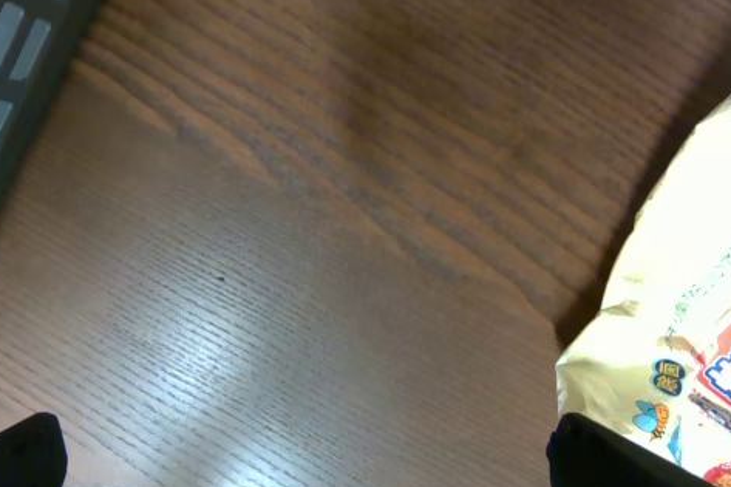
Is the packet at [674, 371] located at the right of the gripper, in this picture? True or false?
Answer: true
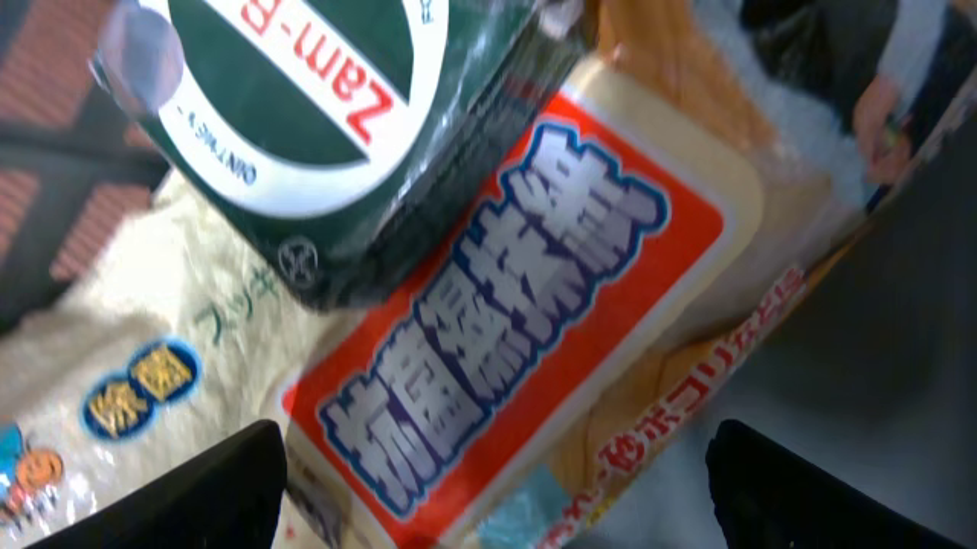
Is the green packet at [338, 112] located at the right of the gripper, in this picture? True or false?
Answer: false
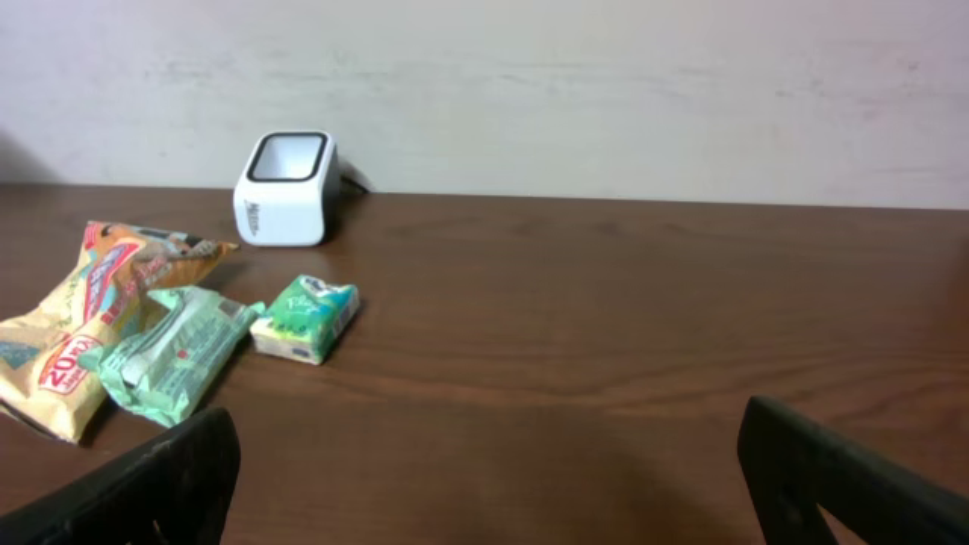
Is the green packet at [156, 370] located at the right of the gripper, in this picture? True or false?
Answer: false
